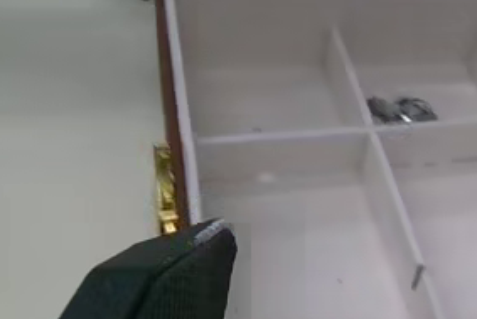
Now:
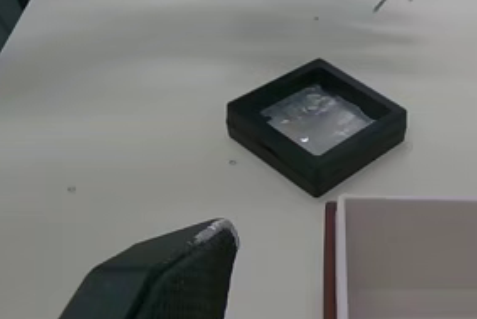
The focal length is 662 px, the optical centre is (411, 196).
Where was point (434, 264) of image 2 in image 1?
[255, 38]
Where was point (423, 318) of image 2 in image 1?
[251, 86]
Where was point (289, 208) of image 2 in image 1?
[120, 9]
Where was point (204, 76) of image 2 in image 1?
out of view
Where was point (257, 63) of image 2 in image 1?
out of view
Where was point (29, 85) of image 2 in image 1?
out of view
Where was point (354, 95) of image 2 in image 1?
out of view
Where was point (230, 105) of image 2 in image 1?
out of view
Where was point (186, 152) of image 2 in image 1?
out of view
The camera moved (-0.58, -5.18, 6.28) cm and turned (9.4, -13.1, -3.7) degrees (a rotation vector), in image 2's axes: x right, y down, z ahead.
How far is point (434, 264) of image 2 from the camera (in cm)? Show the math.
Same point in image 1: (255, 38)
Lens distortion: small
Without the rotation = (255, 38) rotated by (-9.4, 13.1, 3.7) degrees = (418, 148)
Parallax in y = 148 − 264 = -116 px
Pixels from centre = 148 − 196 = -48 px
Depth = (focal length × move down − pixels from centre × move ahead) ÷ parallax = (662 × (-5.18) − (-48) × 6.28) ÷ (-116) = (-3429.16 − (-301.44)) ÷ (-116) = -3127.72 ÷ (-116) = 27.0 cm
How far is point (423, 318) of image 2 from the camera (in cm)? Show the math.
Same point in image 1: (251, 86)
Lens distortion: small
Without the rotation = (251, 86) rotated by (-9.4, 13.1, 3.7) degrees = (410, 193)
Parallax in y = 193 − 318 = -125 px
Pixels from centre = 193 − 196 = -3 px
Depth = (focal length × move down − pixels from centre × move ahead) ÷ parallax = (662 × (-5.18) − (-3) × 6.28) ÷ (-125) = (-3429.16 − (-18.84)) ÷ (-125) = -3410.32 ÷ (-125) = 27.3 cm
